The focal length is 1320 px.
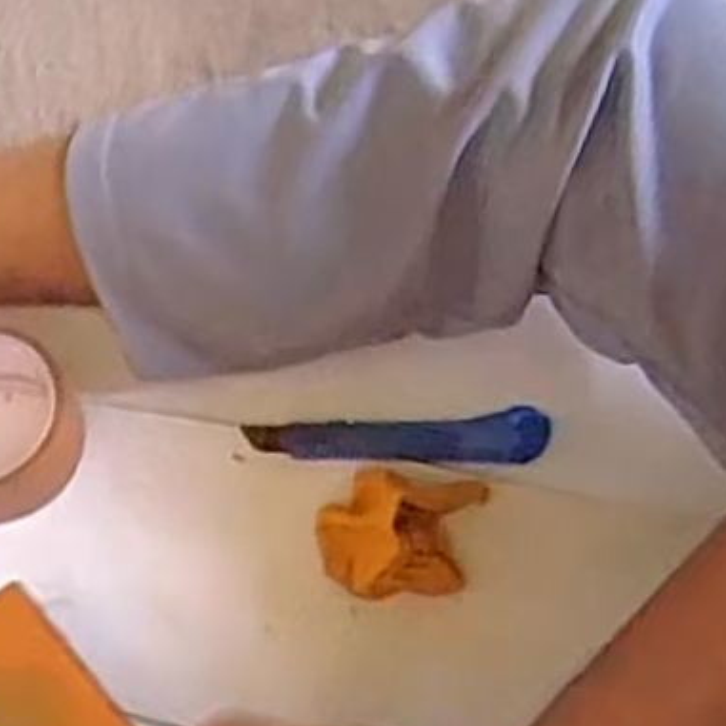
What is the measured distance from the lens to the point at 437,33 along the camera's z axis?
598 mm

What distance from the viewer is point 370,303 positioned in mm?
656

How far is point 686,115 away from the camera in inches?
21.54

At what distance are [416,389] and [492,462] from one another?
2.03 inches

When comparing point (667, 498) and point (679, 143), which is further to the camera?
point (667, 498)

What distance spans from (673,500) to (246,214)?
25.1 cm

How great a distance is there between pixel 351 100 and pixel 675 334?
0.564 ft

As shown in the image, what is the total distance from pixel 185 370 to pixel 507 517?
17.6 cm

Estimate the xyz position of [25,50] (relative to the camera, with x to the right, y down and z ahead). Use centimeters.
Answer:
(-21.4, -19.9, 81.1)

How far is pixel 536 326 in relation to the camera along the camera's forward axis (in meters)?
0.689

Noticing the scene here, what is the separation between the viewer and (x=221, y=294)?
655mm

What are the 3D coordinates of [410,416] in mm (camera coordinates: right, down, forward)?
(23, 26, 700)

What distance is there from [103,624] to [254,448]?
11.4cm

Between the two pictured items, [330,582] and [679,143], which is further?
[330,582]

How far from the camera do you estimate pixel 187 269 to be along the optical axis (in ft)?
2.126

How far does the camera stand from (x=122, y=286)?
665 millimetres

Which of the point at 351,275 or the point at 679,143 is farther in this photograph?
the point at 351,275

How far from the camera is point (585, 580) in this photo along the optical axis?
665mm

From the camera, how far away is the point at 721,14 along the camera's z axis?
1.797ft

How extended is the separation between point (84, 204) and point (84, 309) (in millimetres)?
82

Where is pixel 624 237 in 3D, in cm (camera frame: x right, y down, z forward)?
(11.0, -5.5, 58.3)
